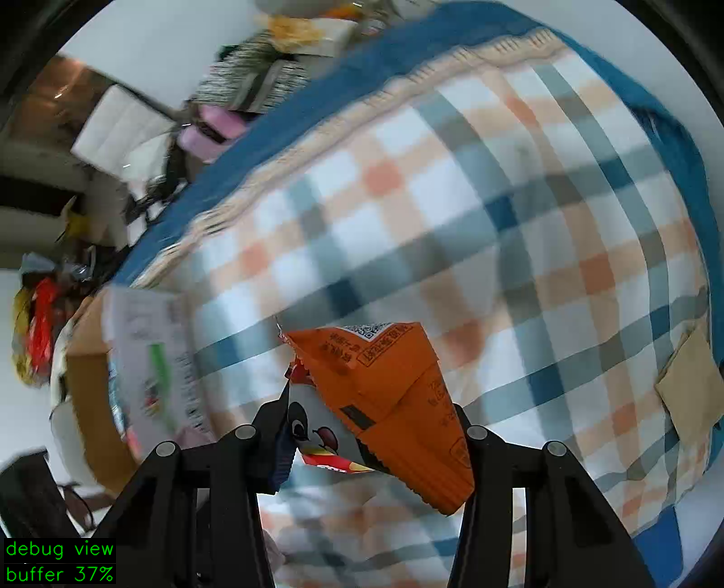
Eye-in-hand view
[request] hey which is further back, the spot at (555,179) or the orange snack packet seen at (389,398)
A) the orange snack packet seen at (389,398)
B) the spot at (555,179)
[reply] B) the spot at (555,179)
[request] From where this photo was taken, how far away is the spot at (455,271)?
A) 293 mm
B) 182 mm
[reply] B) 182 mm
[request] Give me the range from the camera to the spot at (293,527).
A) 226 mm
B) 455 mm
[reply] A) 226 mm
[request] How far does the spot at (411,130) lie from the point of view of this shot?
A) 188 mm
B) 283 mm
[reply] A) 188 mm
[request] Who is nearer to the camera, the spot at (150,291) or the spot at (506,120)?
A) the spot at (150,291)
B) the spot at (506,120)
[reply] B) the spot at (506,120)
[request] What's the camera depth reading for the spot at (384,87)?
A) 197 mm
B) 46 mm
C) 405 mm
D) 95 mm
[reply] A) 197 mm
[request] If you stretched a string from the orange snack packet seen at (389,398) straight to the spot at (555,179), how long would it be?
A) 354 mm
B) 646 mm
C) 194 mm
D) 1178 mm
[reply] C) 194 mm
